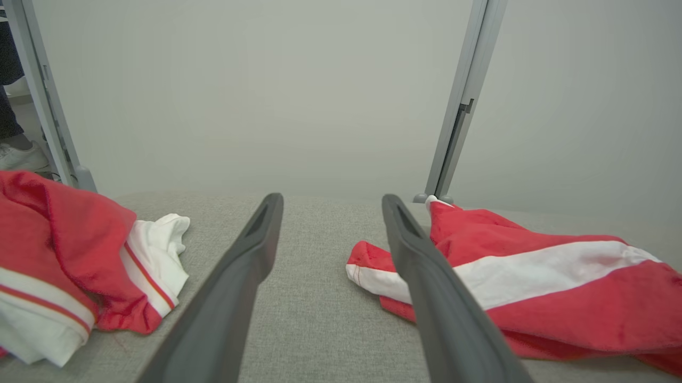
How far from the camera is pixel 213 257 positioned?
0.270 meters

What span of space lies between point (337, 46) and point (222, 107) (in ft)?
1.015

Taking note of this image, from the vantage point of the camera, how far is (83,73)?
0.592 metres

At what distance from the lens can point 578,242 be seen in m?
0.223

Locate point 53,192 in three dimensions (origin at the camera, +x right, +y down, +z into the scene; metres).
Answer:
(-0.210, 0.004, 0.181)

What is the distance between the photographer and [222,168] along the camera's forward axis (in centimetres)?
70.0

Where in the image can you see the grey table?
(315, 319)

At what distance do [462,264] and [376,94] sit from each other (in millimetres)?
475

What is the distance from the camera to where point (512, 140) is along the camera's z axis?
64.7 cm

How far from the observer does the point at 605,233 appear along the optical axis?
38.3 centimetres

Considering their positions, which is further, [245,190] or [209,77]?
[245,190]

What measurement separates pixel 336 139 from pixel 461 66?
1.087 feet

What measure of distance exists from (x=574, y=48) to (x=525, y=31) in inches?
4.95

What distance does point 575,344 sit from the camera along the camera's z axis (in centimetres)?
17.5

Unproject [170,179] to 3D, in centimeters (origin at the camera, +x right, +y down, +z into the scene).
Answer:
(-46.9, -2.1, 71.8)

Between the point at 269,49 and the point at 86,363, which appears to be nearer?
the point at 86,363

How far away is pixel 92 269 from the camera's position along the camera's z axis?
0.602 ft

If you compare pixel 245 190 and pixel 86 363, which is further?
pixel 245 190
